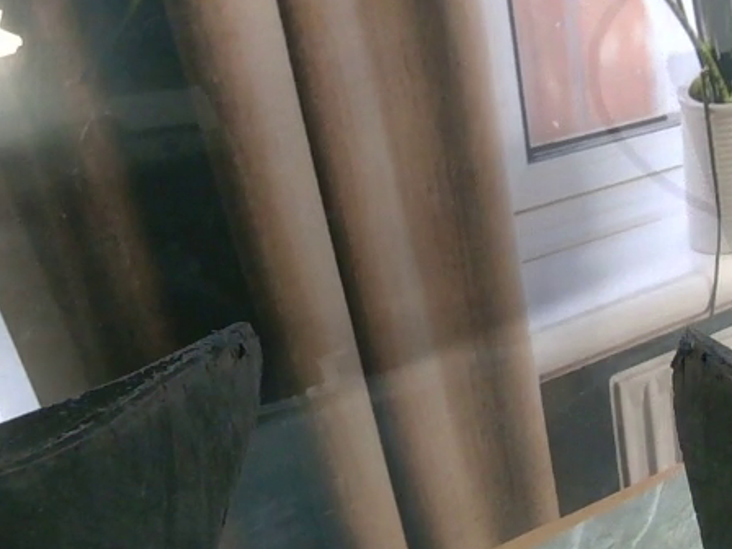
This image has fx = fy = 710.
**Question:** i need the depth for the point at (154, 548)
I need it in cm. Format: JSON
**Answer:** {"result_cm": 11.2}

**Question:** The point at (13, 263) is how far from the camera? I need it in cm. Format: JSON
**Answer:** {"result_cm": 14.4}

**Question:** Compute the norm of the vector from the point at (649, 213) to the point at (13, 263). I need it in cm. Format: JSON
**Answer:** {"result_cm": 14.6}

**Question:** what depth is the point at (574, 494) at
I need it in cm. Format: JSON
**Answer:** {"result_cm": 20.1}

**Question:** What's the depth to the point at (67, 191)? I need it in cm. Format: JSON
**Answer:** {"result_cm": 14.3}

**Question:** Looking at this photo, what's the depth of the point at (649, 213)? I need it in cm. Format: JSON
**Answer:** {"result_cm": 18.1}

